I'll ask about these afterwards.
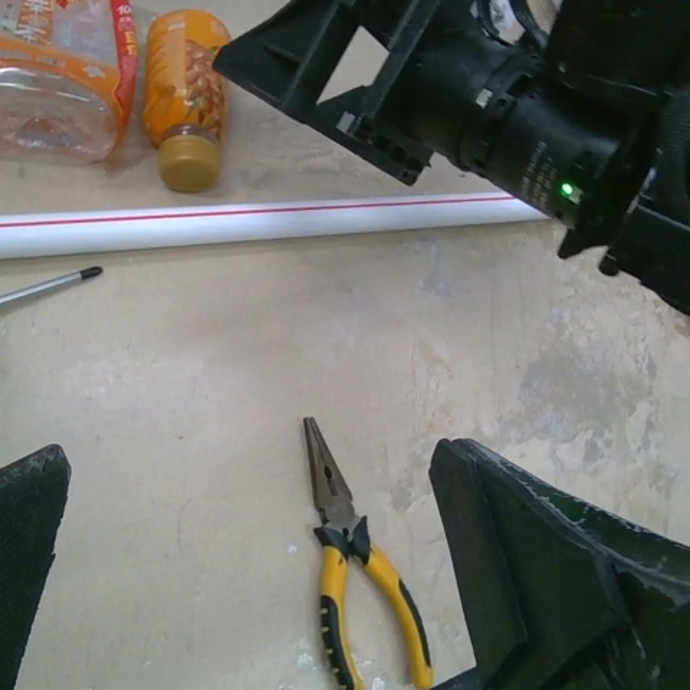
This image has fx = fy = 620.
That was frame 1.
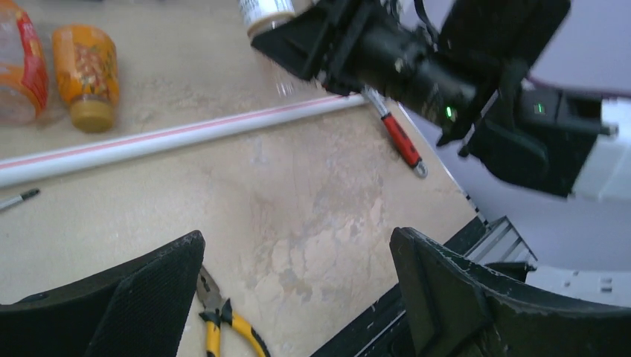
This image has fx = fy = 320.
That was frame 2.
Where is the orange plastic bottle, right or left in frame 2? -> left
